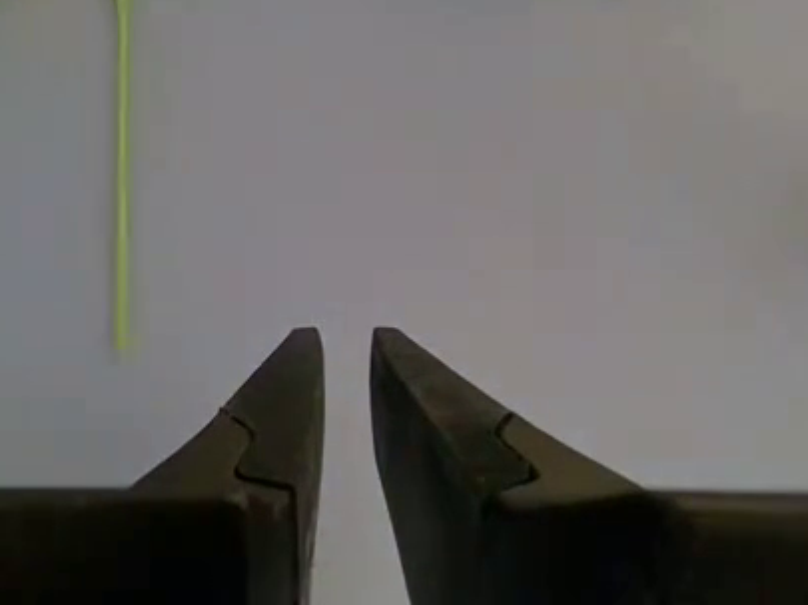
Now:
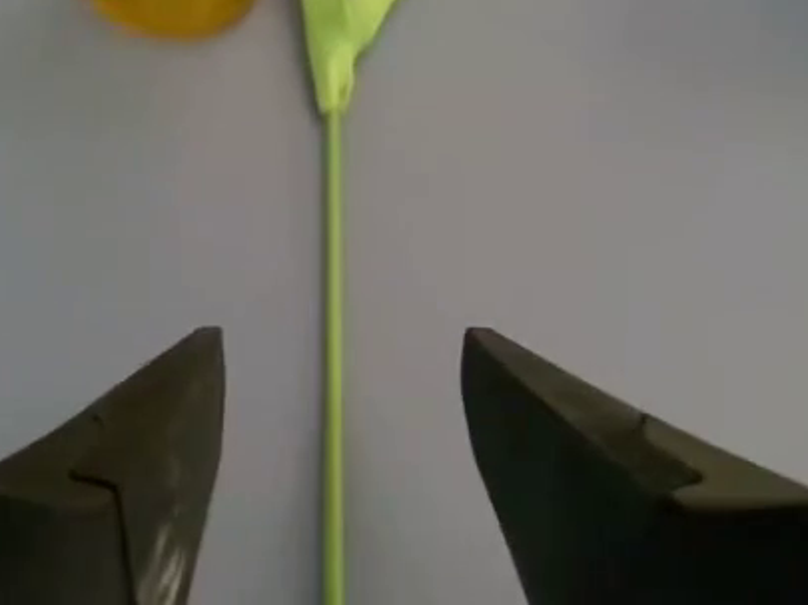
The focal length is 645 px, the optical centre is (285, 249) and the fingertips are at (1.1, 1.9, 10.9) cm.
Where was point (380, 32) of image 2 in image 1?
out of view
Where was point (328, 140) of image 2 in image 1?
[118, 26]
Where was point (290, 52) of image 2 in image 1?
out of view
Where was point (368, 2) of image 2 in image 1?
out of view
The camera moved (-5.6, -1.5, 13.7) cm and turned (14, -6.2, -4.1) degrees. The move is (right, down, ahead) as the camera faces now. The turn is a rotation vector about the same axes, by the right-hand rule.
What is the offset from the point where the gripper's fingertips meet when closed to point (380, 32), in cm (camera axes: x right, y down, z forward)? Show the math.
Match in image 1: out of view, so can't triangulate
Depth by eye ≈ 24.2 cm
Right of the camera = (x − centre x) × depth / focal length = (380 − 285) × 24.2 / 645 = 3.6 cm
Down from the camera = (y − centre y) × depth / focal length = (32 − 249) × 24.2 / 645 = -8.1 cm
From the fingertips = (right, down, depth) − fingertips = (3.6, -8.1, 24.2) − (1.1, 1.9, 10.9) = (2.5, -10.0, 13.3) cm
Between the fingers? no
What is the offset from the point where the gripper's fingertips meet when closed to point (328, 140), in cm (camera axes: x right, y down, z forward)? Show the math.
Match in image 1: (118, 26)
Lens distortion: small
Corrected for the turn = (118, 26) rotated by (-14, 6.2, 4.1) degrees = (207, 186)
Disparity in x = 207 − 328 = -121 px
Pixels from centre = 207 − 285 = -78 px
Depth = (focal length × move right − pixels from centre × move ahead) / disparity = (645 × (-5.6) − (-78) × 13.7) / (-121) = (-3612 − (-1068.6)) / (-121) = -2543.4 / (-121) = 21.0 cm
Right of the camera = (x − centre x) × depth / focal length = (328 − 285) × 21.0 / 645 = 1.4 cm
Down from the camera = (y − centre y) × depth / focal length = (140 − 249) × 21.0 / 645 = -3.5 cm
From the fingertips = (right, down, depth) − fingertips = (1.4, -3.5, 21.0) − (1.1, 1.9, 10.9) = (0.3, -5.4, 10.1) cm
Between the fingers? no
